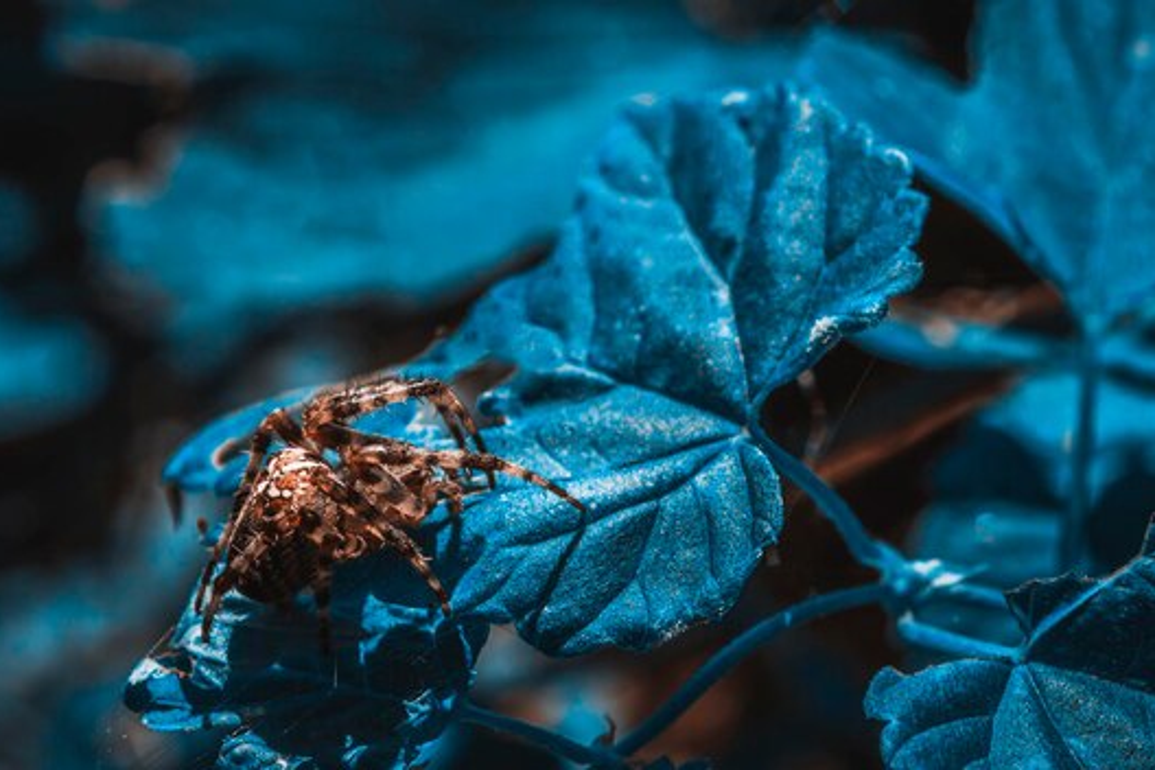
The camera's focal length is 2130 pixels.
Range to the blue leaf at (x=661, y=364)?
12.4 centimeters.
what depth is the brown spider at (x=344, y=495) at
12.7 centimeters.
What's the range from the camera to the point at (x=932, y=318)?
17.6 centimeters.
Identify whichever of the point at (x=714, y=333) and the point at (x=1068, y=149) lies farther from the camera.
The point at (x=1068, y=149).
Straight-line distance, the brown spider at (x=344, y=495) to the blue leaf at (x=661, y=364)?
2.1 centimeters.
Where along the depth axis is the point at (x=1042, y=110), counting from the camera?
15.1 centimeters.
